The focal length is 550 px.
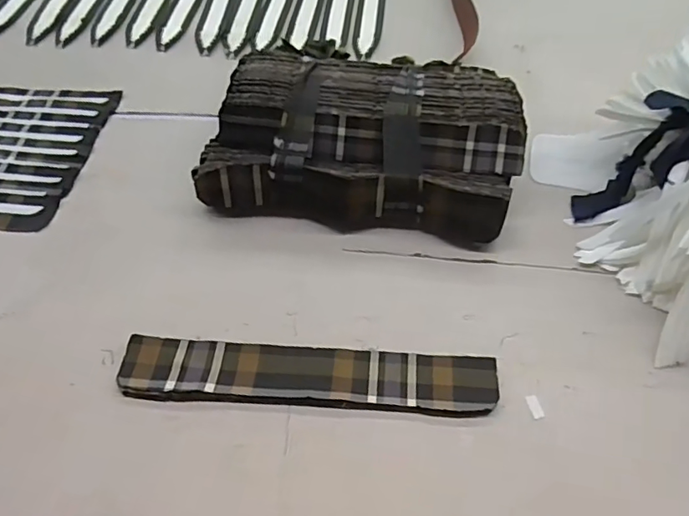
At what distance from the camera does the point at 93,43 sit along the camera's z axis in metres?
0.673

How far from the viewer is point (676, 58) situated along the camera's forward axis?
47.7 cm

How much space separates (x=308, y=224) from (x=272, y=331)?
118 millimetres

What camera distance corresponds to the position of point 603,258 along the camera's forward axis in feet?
1.506

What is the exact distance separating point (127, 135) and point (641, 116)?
48.8cm

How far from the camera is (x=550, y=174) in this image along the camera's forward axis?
0.537 metres

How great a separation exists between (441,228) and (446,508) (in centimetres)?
22.9

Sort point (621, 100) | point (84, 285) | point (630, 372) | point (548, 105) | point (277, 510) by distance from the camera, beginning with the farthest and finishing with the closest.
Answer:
point (548, 105) > point (621, 100) > point (84, 285) > point (630, 372) > point (277, 510)

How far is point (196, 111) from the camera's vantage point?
588mm

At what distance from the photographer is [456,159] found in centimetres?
47.5

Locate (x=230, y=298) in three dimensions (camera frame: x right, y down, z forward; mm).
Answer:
(-90, 32, 441)

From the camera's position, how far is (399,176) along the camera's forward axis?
46.0 cm

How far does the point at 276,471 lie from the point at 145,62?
1.639 ft

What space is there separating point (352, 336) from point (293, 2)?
522 mm

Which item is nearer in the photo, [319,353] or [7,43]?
[319,353]

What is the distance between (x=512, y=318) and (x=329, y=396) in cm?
15.7

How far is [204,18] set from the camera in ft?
2.317

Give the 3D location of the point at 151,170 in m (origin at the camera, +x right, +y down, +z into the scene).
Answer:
(-0.181, -0.082, 0.530)

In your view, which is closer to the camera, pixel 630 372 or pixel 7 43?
pixel 630 372

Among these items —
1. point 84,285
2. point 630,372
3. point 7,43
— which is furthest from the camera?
point 7,43

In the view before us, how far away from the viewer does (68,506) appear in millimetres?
339

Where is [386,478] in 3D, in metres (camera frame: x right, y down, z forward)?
(0.027, 0.140, 0.346)

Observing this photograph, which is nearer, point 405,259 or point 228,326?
point 228,326
